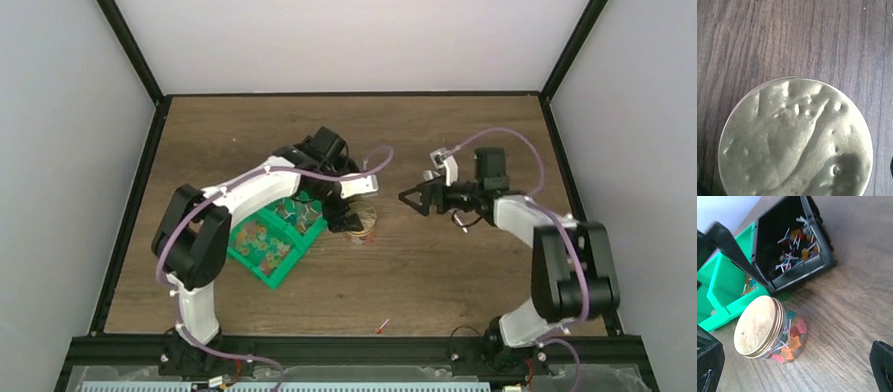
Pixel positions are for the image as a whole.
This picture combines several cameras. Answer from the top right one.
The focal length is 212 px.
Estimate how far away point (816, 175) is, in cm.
10.7
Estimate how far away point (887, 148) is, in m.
0.182
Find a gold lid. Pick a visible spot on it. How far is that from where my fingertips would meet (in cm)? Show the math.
Where the fingertips would meet: pixel (794, 160), depth: about 9.5 cm
Gold lid: pixel (797, 141), depth: about 10.9 cm
Ahead = object depth - fingertip depth = 10.9 - 9.5 = 1.4 cm
Right of the fingertips: about 0.1 cm
Down from the fingertips: about -0.5 cm
Total distance = sqrt(ahead^2 + right^2 + down^2) = sqrt(1.4^2 + 0.1^2 + (-0.5)^2) = 1.5 cm
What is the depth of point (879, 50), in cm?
19.5
